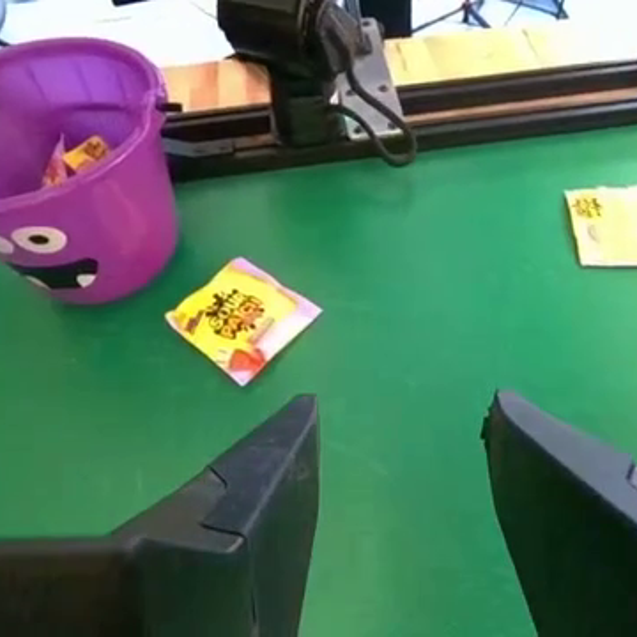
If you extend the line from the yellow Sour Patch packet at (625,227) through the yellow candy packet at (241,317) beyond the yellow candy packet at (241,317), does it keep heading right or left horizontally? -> left
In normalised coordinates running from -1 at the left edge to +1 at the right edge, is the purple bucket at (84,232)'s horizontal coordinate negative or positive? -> negative
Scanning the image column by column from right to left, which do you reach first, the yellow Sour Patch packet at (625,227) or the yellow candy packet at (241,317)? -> the yellow Sour Patch packet
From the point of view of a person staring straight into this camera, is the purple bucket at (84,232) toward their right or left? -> right
